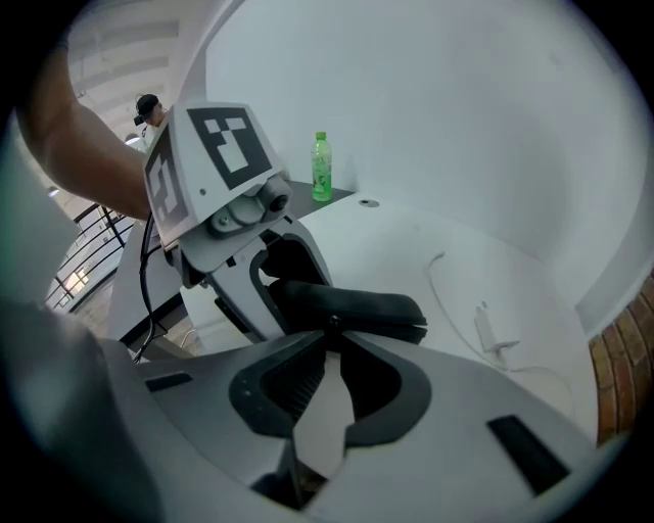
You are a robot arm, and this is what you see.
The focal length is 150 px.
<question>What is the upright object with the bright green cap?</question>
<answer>A bottle</answer>
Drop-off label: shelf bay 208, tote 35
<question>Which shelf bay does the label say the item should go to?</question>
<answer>Shelf bay 208</answer>
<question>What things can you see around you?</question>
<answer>I can see a gripper with black-and-white markers, a green bottle, a white table with a white cable on it, a curved white wall, part of someone's arm, a person in a dark cap, a railing and some brickwork.</answer>
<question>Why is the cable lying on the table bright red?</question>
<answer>The cable on the table isn't red; it's white.</answer>
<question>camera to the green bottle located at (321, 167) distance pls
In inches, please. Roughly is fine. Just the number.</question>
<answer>18</answer>
